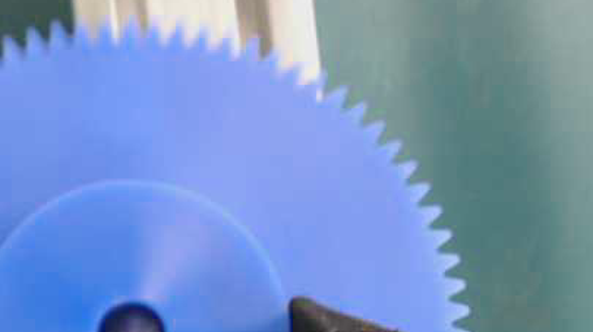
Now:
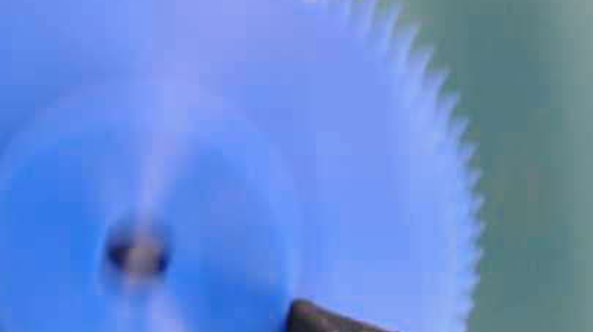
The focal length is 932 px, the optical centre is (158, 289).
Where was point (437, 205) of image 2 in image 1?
moved
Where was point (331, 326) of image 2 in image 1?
on the gripper
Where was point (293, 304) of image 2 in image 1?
moved
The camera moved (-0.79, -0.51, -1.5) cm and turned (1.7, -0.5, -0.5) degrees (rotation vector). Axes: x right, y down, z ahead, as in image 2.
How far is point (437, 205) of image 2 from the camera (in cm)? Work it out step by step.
In image 1: it moved, so can't triangulate
Depth by eye ≈ 16.0 cm
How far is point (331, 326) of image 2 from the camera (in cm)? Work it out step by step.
In image 1: it moves with the camera, so can't triangulate
Depth by eye ≈ 14.5 cm
